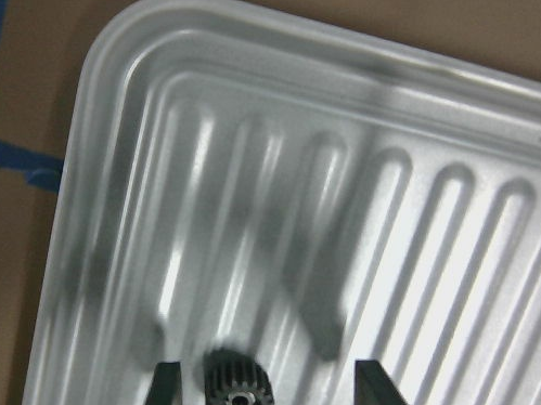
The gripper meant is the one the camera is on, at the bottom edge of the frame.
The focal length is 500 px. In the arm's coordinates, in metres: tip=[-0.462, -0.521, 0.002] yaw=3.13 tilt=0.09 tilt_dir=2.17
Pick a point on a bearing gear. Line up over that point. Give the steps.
Bearing gear: at (230, 403)
Going straight down, the gripper lands at: (267, 388)
Gap right in the picture: about -0.012 m
Gap up in the picture: about -0.001 m
Picture right, in the arm's axes = (cos(yaw), sin(yaw)) = (cos(3.13), sin(3.13)) = (-1.000, 0.012)
Picture up, in the arm's axes = (-sin(yaw), cos(yaw)) = (-0.012, -1.000)
Move = gap right * picture right + gap up * picture up = -0.012 * (-1.000, 0.012) + (-0.001) * (-0.012, -1.000) = (0.012, 0.001) m
New position = tip + move = (-0.462, -0.521) + (0.012, 0.001) = (-0.450, -0.520) m
Length of the move = sqrt(0.012^2 + 0.001^2) = 0.012 m
Already lined up (within 0.02 m)? 0.012 < 0.02, so yes
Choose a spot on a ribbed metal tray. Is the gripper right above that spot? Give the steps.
Ribbed metal tray: at (424, 229)
Going straight down, the gripper lands at: (267, 388)
Gap right in the picture: about 0.049 m
Gap up in the picture: about 0.050 m
Picture right, in the arm's axes = (cos(yaw), sin(yaw)) = (cos(3.13), sin(3.13)) = (-1.000, 0.012)
Picture up, in the arm's axes = (-sin(yaw), cos(yaw)) = (-0.012, -1.000)
Move = gap right * picture right + gap up * picture up = 0.049 * (-1.000, 0.012) + 0.050 * (-0.012, -1.000) = (-0.050, -0.049) m
New position = tip + move = (-0.462, -0.521) + (-0.050, -0.049) = (-0.512, -0.570) m
Length of the move = sqrt((-0.050)^2 + (-0.049)^2) = 0.070 m
Lined up (within 0.02 m)? 0.070 >= 0.02, so no
